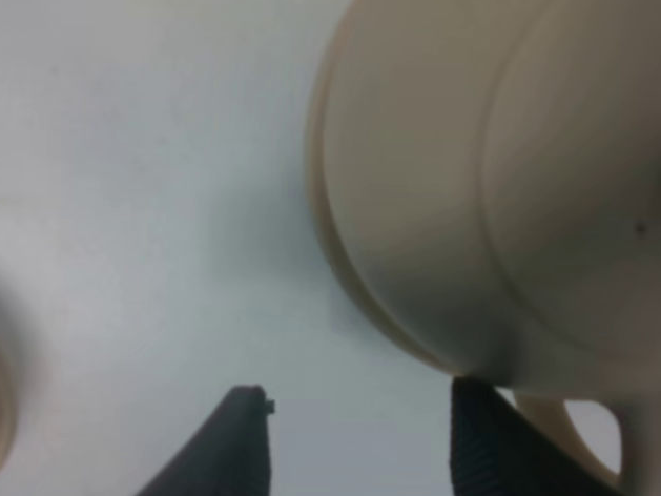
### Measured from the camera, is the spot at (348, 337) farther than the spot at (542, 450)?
Yes.

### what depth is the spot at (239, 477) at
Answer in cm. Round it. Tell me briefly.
Maybe 9 centimeters.

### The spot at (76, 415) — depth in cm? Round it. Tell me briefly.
Roughly 17 centimeters.

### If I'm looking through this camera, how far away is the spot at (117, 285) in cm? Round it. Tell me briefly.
Maybe 17 centimeters.

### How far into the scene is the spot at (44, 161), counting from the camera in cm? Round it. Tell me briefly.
About 16 centimeters from the camera.

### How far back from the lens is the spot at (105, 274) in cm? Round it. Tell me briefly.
16 centimeters, roughly.

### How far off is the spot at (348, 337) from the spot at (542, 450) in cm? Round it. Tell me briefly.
Straight line: 8 centimeters.

